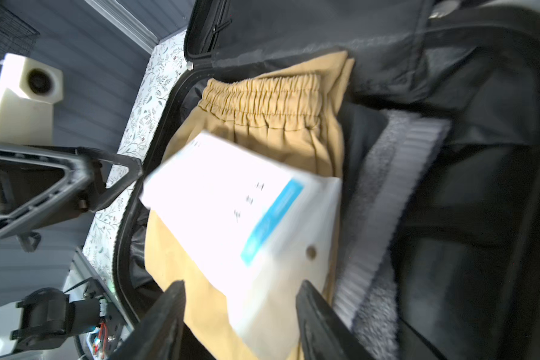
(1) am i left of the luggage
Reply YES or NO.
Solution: YES
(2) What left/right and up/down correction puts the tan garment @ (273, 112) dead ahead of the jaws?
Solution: 1.2 in to the right, 2.1 in up
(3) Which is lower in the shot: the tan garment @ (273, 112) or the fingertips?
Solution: the fingertips
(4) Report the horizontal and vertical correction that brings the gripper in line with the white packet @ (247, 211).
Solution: 0.2 in to the right, 0.1 in up
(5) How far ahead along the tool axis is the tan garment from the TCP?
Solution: 4.8 in
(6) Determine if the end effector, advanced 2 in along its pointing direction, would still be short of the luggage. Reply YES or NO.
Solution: YES
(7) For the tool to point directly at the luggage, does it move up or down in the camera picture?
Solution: up
